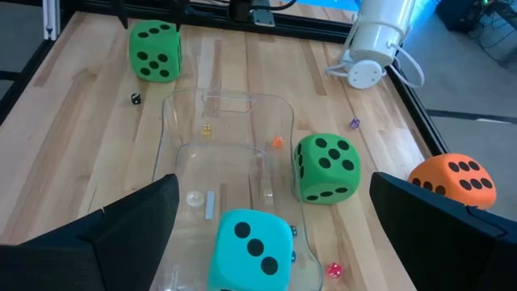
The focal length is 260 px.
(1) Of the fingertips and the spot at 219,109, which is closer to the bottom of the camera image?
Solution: the fingertips
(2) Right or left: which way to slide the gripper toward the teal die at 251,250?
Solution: left
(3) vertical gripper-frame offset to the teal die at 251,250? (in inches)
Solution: 5.2 inches down
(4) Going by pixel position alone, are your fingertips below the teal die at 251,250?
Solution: no
